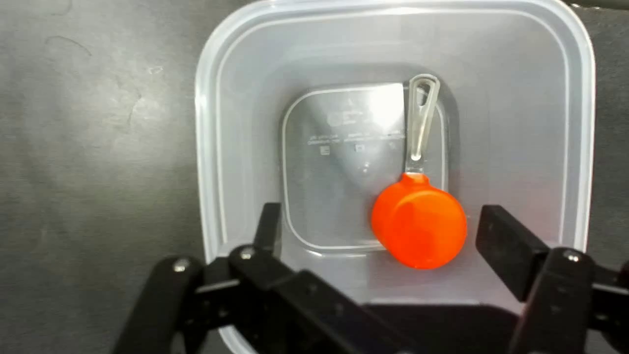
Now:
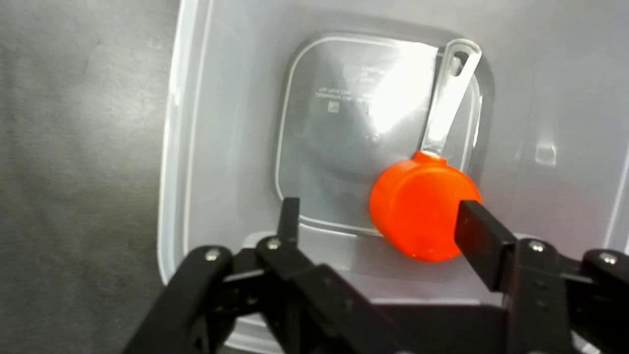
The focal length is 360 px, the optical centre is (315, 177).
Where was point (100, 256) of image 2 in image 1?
hidden
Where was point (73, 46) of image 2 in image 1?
[115, 101]
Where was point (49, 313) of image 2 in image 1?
[112, 334]
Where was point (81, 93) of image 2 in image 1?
[125, 141]
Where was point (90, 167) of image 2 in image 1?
[138, 205]
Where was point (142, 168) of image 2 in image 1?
[184, 203]
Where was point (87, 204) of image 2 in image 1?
[138, 237]
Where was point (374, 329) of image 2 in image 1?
on the gripper
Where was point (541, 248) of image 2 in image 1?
on the gripper
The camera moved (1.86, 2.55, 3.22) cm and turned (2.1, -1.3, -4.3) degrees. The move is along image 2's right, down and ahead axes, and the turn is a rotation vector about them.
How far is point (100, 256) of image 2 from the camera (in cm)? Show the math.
Match in image 1: hidden, so can't triangulate
Depth by eye ≈ 22.5 cm
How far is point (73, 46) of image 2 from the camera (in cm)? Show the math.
Match in image 1: (115, 101)
Lens distortion: small
With the camera's turn undone = (115, 101) rotated by (-2.1, 1.3, 4.3) degrees = (133, 101)
Parallax in x = 133 − 73 = 60 px
Pixels from centre = 133 − 315 = -182 px
Depth = (focal length × move right − pixels from centre × move ahead) / parallax = (360 × 1.86 − (-182) × 3.22) / 60 = (669.6 − (-586.04)) / 60 = 1255.64 / 60 = 20.9 cm
